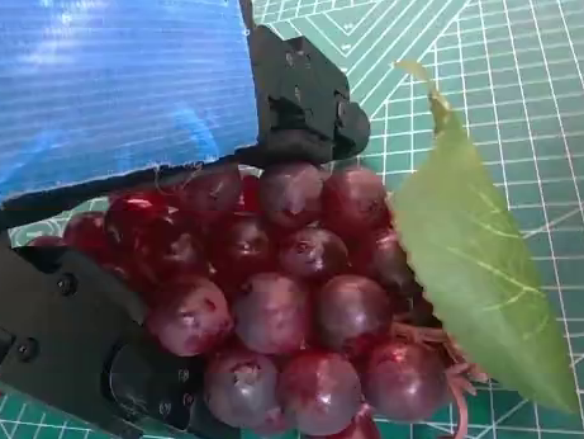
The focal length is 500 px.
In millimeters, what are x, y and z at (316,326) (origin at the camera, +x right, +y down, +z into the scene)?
(5, 22, 103)

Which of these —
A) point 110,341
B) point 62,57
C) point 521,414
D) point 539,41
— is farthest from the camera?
point 539,41

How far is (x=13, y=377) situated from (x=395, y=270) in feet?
0.25

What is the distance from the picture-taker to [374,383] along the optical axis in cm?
9.8

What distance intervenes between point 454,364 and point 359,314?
35 millimetres

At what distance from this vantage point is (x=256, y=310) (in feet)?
0.32

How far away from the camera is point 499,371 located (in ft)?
0.29

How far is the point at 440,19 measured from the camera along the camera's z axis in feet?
0.81

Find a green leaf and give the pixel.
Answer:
(480, 283)

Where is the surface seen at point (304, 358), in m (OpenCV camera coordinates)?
(0.002, 0.028, 0.098)

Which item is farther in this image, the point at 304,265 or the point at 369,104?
the point at 369,104

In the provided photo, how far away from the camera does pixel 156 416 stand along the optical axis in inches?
3.57

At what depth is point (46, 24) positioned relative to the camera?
5.7cm

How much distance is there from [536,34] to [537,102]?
0.148 ft

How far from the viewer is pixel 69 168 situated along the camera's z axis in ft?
0.20

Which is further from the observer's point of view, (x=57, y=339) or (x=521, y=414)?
(x=521, y=414)

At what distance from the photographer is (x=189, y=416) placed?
0.319 ft

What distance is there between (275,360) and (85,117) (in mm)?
61
